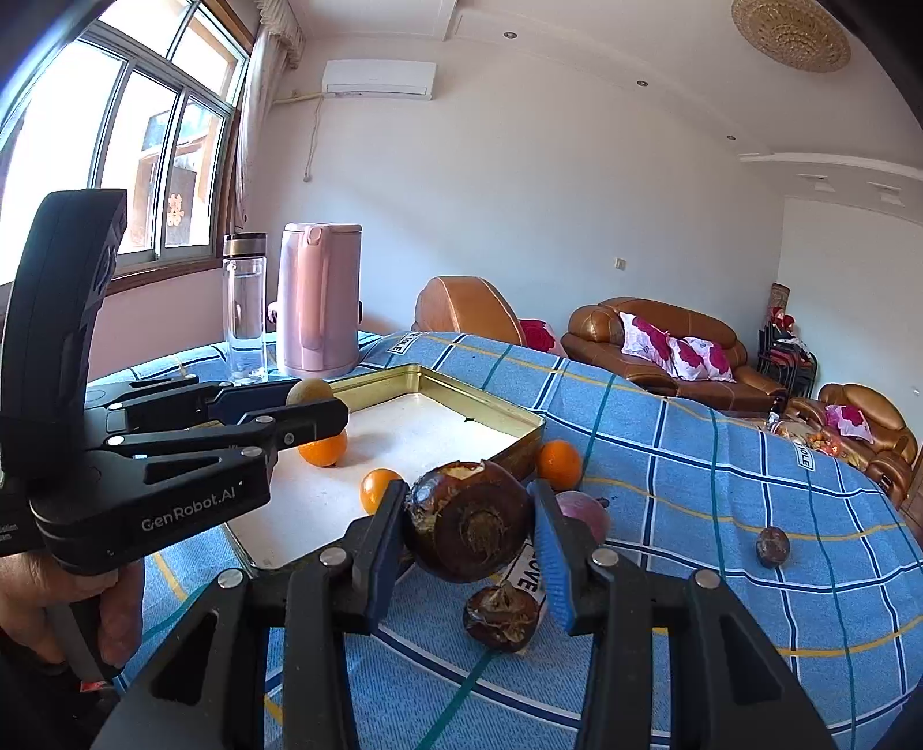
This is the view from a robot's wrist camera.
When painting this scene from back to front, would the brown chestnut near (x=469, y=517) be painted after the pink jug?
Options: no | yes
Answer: yes
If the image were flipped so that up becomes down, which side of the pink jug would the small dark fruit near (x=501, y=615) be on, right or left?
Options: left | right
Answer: right
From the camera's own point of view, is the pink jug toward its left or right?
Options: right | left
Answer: left
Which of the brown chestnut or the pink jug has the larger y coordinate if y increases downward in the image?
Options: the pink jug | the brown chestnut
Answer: the brown chestnut
